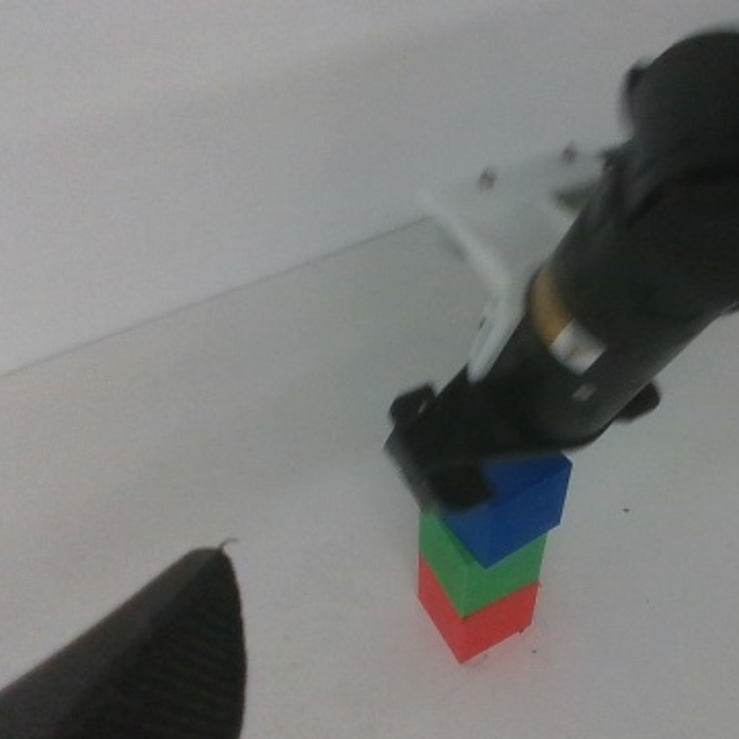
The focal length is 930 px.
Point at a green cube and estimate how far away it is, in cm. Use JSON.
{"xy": [475, 584], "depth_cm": 47.7}
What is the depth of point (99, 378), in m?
0.665
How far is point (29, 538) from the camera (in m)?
0.572
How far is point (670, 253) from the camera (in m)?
0.242
